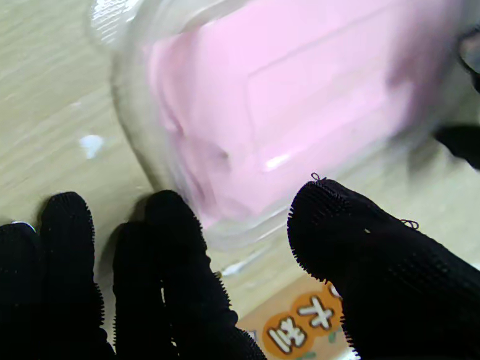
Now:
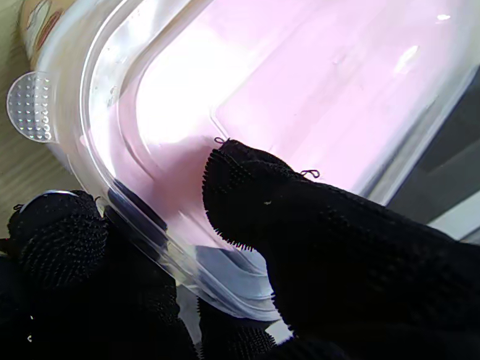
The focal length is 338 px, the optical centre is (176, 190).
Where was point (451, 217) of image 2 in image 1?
out of view
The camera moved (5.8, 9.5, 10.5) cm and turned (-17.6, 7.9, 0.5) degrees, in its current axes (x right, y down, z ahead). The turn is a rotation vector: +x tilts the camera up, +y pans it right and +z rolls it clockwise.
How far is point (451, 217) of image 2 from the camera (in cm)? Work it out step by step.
In image 1: out of view, so can't triangulate
Estimated depth ≈ 32.1 cm
